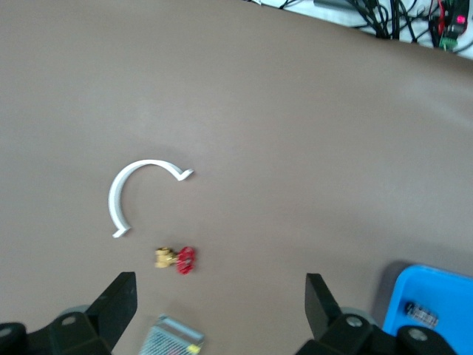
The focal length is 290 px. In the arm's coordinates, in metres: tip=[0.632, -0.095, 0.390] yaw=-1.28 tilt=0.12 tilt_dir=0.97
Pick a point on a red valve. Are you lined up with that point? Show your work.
Red valve: pixel (181, 258)
Where the gripper would land: (250, 214)
Offset right in the picture ≈ -0.126 m
Offset up in the picture ≈ -0.077 m
Picture right, in the arm's axes = (cos(yaw), sin(yaw)) = (cos(-1.28), sin(-1.28)) = (0.287, -0.958)
Picture up, in the arm's axes = (-sin(yaw), cos(yaw)) = (0.958, 0.287)
Move = offset right · picture right + offset up · picture up = -0.126 · (0.287, -0.958) + (-0.077) · (0.958, 0.287) = (-0.110, 0.099) m
Goal = tip + move = (0.632, -0.095) + (-0.110, 0.099) = (0.522, 0.004) m
Length of the move = √((-0.110)² + 0.099²) = 0.148 m
Lined up (within 0.02 m)? 0.148 ≥ 0.02, so no
